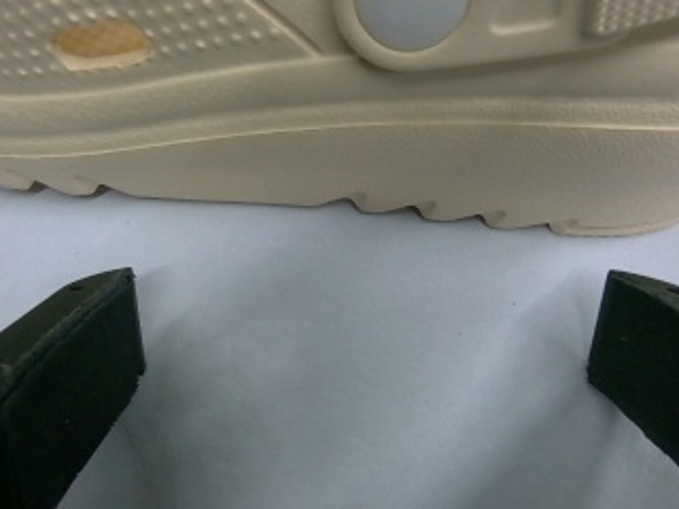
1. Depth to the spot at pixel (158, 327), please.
roughly 9.6 cm
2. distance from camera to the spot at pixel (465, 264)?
roughly 10.9 cm
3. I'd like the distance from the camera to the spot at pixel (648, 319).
roughly 7.4 cm
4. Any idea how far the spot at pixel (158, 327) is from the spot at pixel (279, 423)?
roughly 3.2 cm
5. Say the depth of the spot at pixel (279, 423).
roughly 9.3 cm
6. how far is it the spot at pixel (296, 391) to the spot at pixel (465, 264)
roughly 4.9 cm
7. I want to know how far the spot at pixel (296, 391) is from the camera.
roughly 9.5 cm
